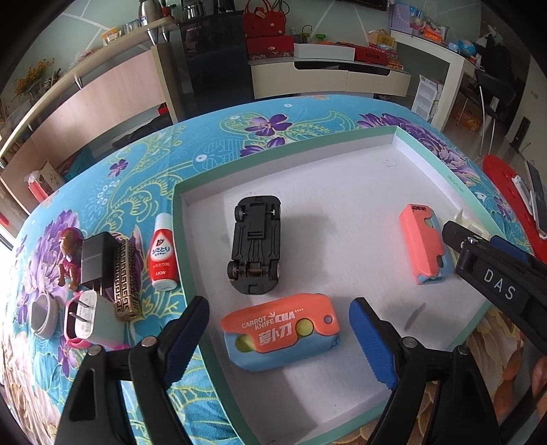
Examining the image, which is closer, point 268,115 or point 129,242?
point 129,242

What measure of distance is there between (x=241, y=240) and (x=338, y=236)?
82 mm

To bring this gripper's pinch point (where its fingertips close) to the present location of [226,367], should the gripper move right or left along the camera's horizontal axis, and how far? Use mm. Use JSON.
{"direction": "left", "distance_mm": 35}

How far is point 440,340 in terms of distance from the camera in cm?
11.7

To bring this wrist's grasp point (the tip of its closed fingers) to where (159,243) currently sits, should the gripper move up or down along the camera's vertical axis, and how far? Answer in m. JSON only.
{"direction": "up", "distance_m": 0.033}

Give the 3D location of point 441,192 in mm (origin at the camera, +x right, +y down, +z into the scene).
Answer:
(203, -60, 196)

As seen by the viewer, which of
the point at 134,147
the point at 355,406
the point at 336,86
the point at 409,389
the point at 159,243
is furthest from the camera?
the point at 336,86

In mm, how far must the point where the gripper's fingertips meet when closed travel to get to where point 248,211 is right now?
65

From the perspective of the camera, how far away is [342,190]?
0.658 feet

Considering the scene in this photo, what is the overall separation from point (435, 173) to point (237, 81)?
1.15m

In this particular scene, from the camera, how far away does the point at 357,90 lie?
3.745 ft

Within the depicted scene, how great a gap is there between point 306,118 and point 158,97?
1238 millimetres

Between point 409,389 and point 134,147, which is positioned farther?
point 134,147

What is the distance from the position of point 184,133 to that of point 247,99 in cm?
99.0

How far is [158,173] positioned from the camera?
9.17 inches

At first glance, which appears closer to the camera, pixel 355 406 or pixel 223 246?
pixel 355 406

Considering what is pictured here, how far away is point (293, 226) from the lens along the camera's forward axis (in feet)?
0.59

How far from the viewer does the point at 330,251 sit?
0.17 metres

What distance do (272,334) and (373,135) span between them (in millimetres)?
255

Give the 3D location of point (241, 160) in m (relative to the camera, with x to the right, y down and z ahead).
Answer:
(-0.035, -0.079, 0.193)

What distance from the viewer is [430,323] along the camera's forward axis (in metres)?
0.13

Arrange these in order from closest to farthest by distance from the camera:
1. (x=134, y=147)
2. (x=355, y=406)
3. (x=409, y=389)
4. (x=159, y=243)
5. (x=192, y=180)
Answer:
(x=409, y=389), (x=355, y=406), (x=159, y=243), (x=192, y=180), (x=134, y=147)

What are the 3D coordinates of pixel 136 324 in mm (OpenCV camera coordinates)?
(-123, 72, 143)

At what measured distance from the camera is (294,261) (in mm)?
164

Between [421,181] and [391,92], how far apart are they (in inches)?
66.09

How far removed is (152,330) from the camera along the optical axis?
0.14m

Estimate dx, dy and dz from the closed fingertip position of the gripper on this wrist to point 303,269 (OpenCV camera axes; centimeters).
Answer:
(2.0, -1.3, 2.9)
